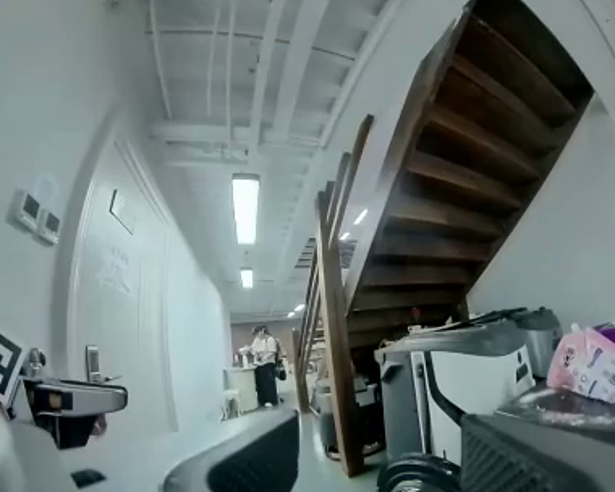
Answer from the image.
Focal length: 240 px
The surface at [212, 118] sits 1.46 m from the camera.
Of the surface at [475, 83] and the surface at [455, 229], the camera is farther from the surface at [455, 229].
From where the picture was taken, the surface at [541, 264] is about 1.27 m away.
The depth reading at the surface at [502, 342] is 0.68 m.
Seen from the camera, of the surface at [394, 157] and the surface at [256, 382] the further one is the surface at [256, 382].
